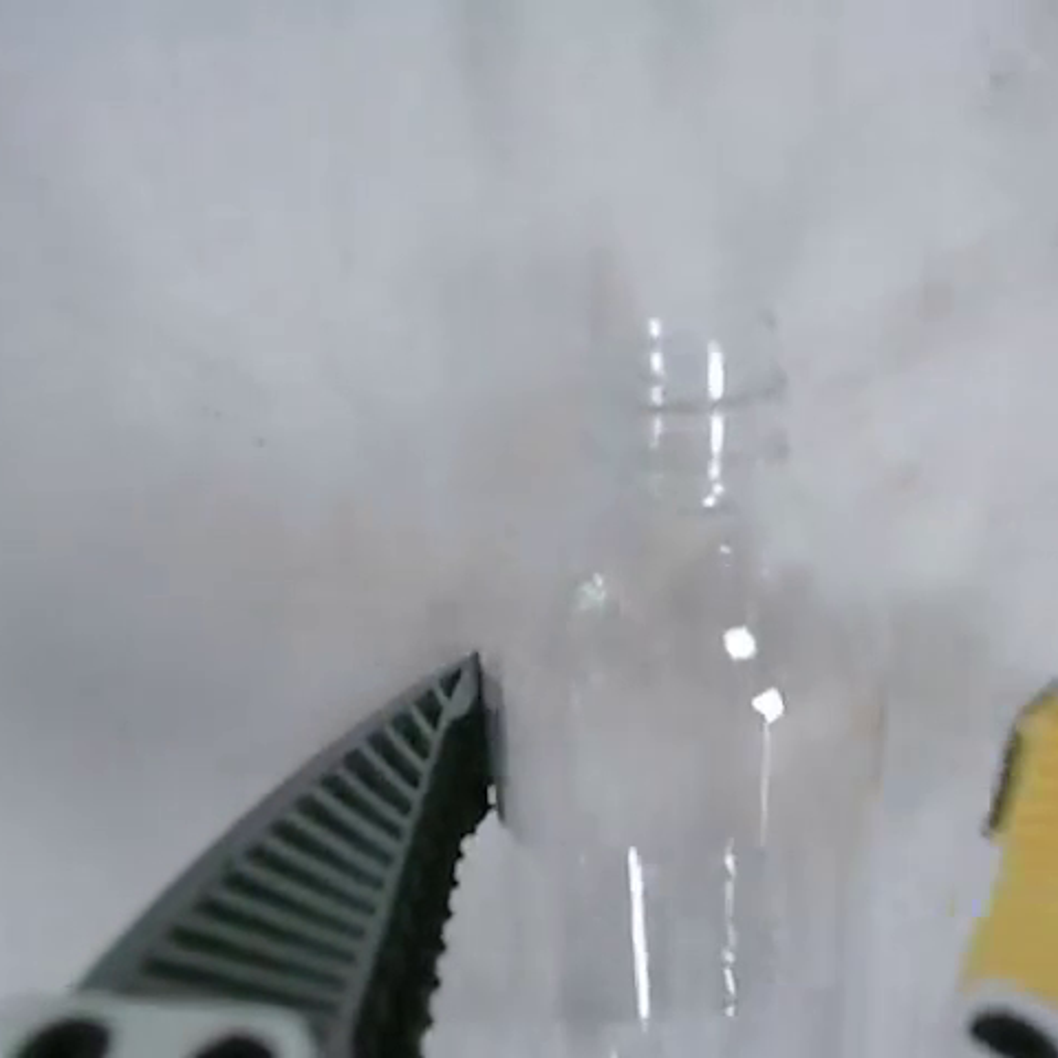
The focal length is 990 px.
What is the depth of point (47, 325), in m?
0.118
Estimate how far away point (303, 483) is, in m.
0.124
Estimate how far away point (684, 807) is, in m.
0.131
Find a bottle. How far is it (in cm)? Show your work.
Position in the image: (695, 710)
Edge pixels: (512, 688), (873, 688)
Apparent span = 873 - 512 = 361 px
Actual span: about 4.7 cm
Depth = focal length * actual span / apparent span = 990 * 4.7 / 361 = 12.9 cm
